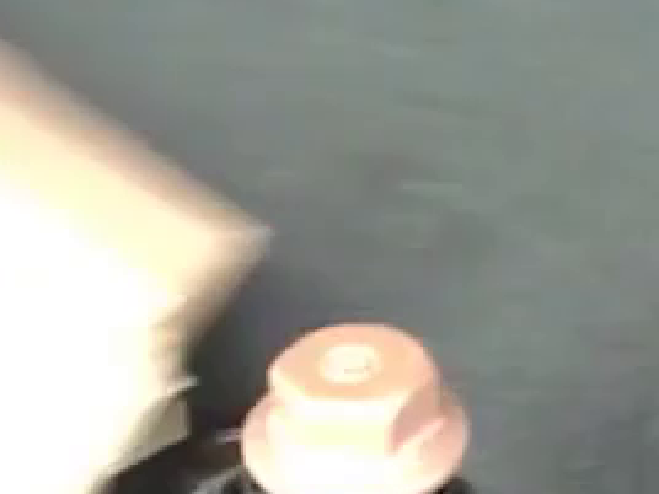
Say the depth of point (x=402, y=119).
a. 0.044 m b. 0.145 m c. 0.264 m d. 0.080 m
b
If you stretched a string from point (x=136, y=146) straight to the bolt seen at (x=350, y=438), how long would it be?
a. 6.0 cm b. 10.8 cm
a
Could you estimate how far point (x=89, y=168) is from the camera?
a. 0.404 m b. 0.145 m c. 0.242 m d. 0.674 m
b
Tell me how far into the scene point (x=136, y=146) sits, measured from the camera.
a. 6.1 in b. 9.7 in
a
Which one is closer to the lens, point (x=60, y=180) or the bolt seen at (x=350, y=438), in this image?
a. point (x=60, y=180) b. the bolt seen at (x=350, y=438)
b
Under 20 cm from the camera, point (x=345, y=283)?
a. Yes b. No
a
